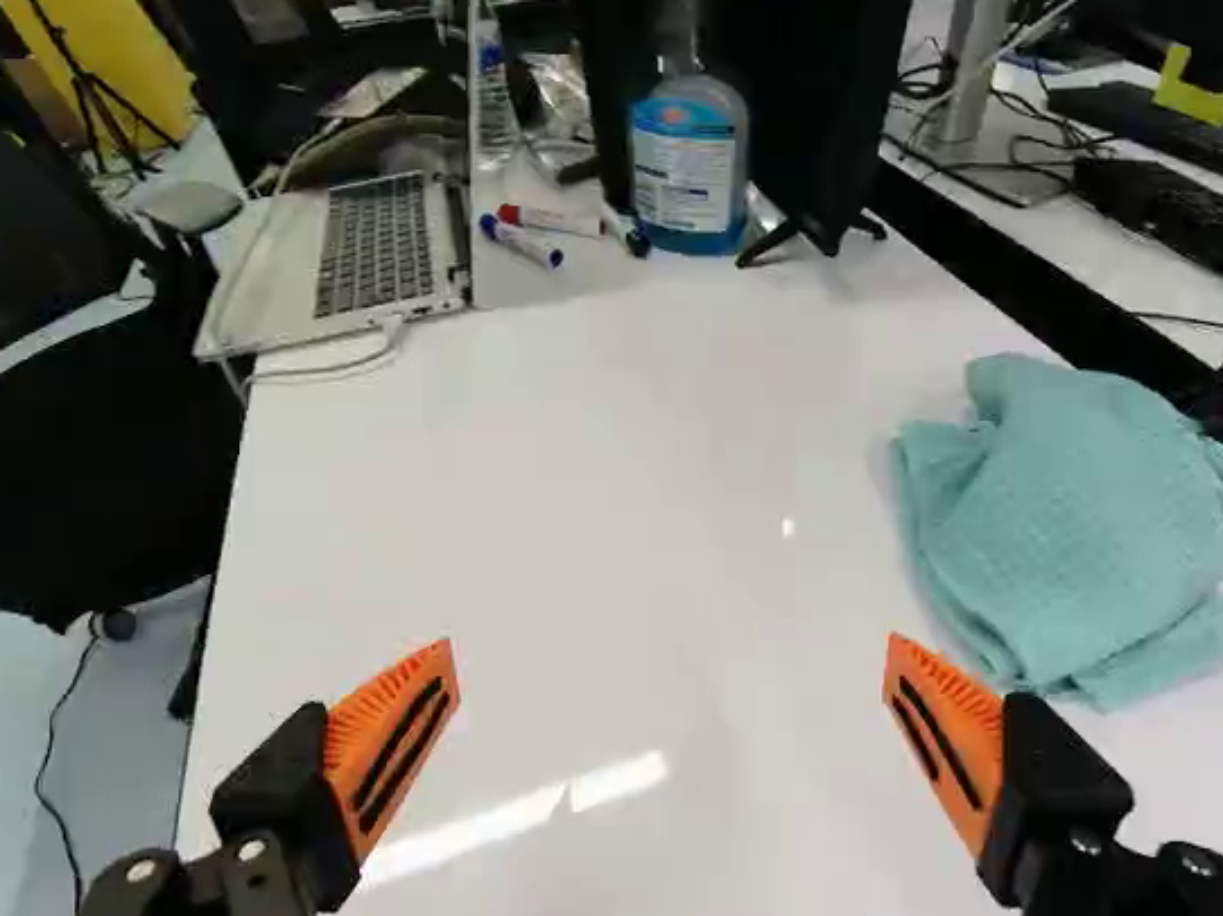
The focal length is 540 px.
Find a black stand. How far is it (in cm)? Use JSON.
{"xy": [89, 84], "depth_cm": 246.5}
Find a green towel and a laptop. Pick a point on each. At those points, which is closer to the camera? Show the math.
Green towel: pixel (1068, 519), depth ≈ 27.5 cm
Laptop: pixel (349, 258), depth ≈ 51.6 cm
Compare the depths: 27.5 < 51.6
Answer: green towel
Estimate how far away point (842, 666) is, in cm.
27.4
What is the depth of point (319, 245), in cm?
53.7
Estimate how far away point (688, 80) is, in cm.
43.7
